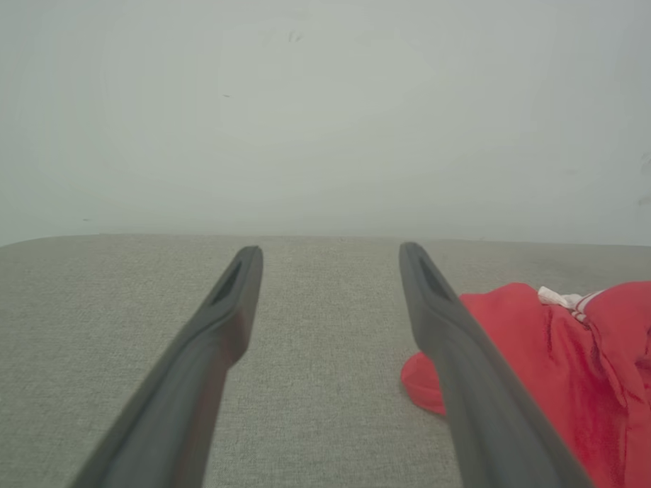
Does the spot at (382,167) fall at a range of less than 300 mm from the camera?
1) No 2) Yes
1
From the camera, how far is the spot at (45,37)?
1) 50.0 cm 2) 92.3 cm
1
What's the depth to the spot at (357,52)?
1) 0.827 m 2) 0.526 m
2
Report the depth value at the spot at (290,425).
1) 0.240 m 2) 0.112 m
1
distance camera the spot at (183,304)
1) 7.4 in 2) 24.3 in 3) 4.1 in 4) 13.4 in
4
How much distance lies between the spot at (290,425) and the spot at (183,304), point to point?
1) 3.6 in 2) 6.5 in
2
